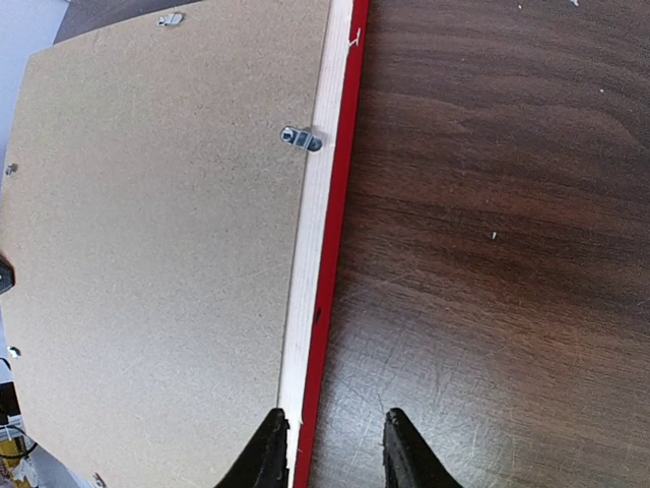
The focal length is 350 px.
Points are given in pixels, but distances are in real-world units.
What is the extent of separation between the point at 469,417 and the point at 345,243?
0.108 meters

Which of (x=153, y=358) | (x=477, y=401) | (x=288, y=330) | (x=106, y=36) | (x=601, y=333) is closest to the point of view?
(x=601, y=333)

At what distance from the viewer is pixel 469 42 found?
145 millimetres

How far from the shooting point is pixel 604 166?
0.389 feet

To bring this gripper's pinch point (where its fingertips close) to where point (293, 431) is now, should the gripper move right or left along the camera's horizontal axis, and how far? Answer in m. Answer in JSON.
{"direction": "left", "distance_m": 0.022}

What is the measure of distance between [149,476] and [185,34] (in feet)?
1.223

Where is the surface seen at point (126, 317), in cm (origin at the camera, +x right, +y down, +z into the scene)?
(-15.6, 5.8, 22.8)

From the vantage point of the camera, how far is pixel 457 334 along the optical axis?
0.149 metres

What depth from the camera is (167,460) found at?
220 mm

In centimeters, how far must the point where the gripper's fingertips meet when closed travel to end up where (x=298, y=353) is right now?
8.5

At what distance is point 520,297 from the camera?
13.7cm

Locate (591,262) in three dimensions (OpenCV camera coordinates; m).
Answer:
(0.116, 0.009, 0.122)

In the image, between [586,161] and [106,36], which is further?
[106,36]

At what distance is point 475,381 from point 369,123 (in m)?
0.138

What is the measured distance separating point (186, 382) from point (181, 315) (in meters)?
0.047

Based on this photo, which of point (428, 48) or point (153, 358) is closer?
point (428, 48)

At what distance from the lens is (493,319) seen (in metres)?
0.142

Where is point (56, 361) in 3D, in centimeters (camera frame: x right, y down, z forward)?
(-29.5, 12.8, 27.4)

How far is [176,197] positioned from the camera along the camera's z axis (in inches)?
8.19

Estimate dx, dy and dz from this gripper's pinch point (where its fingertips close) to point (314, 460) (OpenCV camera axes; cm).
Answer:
(-1.1, 7.8, 8.8)

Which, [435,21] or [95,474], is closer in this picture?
[435,21]

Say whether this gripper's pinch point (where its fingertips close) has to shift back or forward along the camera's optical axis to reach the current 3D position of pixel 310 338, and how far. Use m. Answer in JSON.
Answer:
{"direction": "forward", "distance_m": 0.080}

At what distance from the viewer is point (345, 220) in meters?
0.174

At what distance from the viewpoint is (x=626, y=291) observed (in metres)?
0.114

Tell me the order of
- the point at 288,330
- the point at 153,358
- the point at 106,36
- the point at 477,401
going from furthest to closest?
the point at 106,36 > the point at 153,358 > the point at 288,330 > the point at 477,401

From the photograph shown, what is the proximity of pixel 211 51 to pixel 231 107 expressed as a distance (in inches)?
2.03

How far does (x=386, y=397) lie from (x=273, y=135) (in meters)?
0.152
